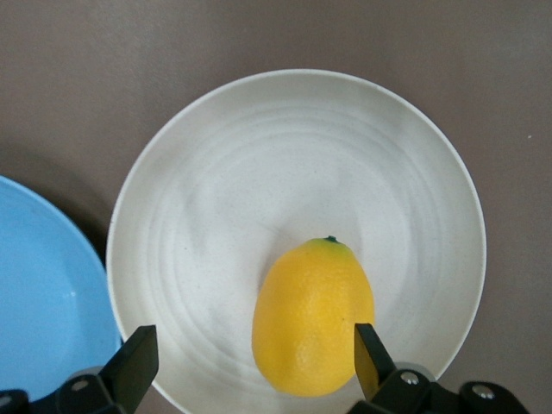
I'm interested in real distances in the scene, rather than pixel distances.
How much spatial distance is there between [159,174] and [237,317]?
10.3 centimetres

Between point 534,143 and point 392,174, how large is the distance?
4.15 inches

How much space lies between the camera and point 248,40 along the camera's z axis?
0.20 m

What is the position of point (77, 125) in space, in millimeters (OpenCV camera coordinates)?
(-122, -50, 201)

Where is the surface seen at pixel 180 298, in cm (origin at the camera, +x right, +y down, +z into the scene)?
(-6.1, 5.7, 21.0)

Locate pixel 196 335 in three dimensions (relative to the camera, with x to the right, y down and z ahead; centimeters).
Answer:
(-5.2, 8.1, 21.2)

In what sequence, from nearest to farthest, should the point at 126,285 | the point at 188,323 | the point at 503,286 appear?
the point at 126,285
the point at 188,323
the point at 503,286

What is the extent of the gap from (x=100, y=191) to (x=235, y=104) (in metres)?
0.10

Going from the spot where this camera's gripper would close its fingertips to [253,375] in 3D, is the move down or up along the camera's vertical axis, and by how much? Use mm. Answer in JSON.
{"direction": "down", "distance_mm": 50}

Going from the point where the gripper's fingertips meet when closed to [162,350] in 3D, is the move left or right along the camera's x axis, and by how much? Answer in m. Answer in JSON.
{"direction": "left", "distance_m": 0.059}

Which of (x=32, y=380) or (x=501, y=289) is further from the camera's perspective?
(x=501, y=289)

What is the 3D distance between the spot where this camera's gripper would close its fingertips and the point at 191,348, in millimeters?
70

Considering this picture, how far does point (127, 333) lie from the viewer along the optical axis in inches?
7.25

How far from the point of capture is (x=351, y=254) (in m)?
0.18

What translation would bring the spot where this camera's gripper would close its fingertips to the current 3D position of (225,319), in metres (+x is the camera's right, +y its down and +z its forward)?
(-0.023, 0.013, 0.053)

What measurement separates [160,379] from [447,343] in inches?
6.84

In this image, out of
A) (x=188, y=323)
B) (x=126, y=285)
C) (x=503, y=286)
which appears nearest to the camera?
(x=126, y=285)

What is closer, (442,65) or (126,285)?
(126,285)

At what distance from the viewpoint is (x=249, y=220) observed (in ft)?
0.69

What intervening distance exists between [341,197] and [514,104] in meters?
0.13

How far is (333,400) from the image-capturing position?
8.45 inches

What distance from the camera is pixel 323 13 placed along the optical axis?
0.674 feet

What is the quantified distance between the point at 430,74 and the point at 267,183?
0.13 metres

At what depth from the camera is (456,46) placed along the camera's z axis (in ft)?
0.70

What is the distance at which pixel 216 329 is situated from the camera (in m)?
0.22

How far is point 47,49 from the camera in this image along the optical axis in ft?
0.64
